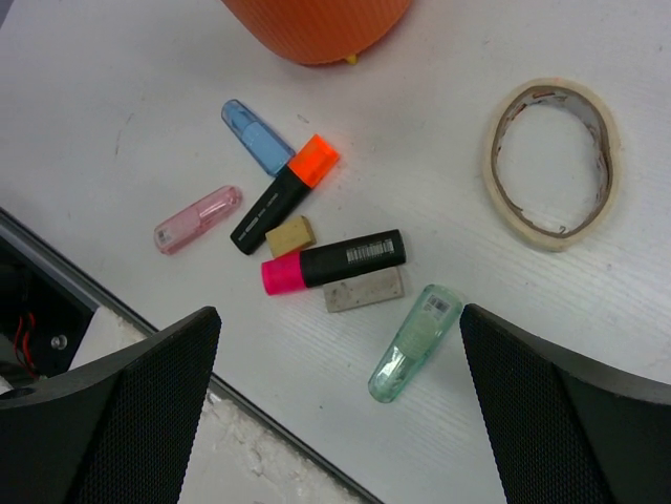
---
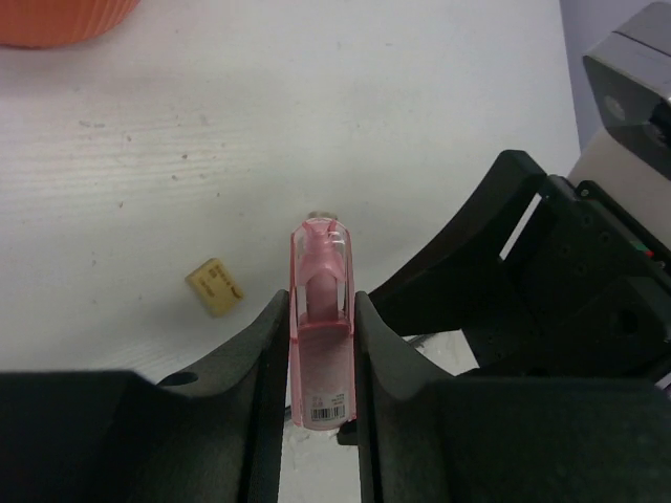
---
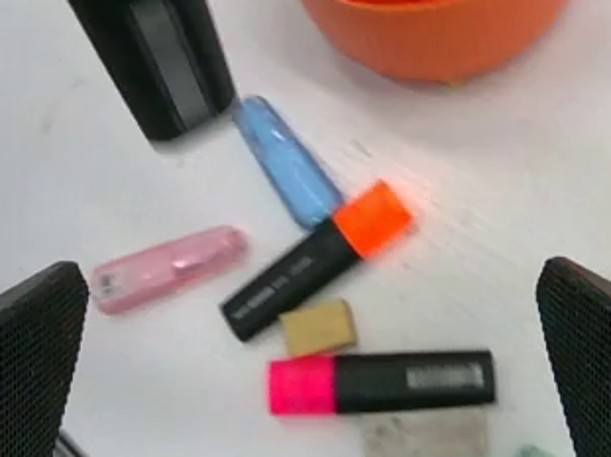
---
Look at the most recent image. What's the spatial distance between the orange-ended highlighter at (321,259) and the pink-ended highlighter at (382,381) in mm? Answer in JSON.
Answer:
{"result_mm": 65}
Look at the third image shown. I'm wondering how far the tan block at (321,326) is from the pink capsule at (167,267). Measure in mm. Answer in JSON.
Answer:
{"result_mm": 89}
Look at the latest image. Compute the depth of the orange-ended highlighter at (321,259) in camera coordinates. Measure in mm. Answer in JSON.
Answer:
{"result_mm": 375}
